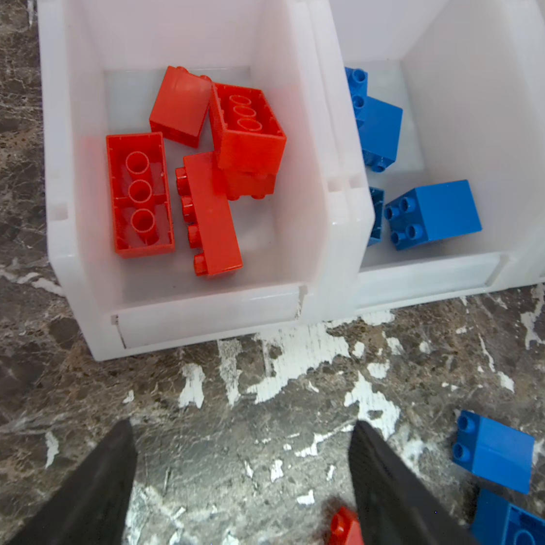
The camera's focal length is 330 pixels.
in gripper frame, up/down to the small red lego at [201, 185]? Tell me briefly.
A correction of 38 millimetres up.
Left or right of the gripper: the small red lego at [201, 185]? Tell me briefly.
Left, as far as I can tell.
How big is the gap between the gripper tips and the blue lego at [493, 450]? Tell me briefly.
It measures 196 millimetres.
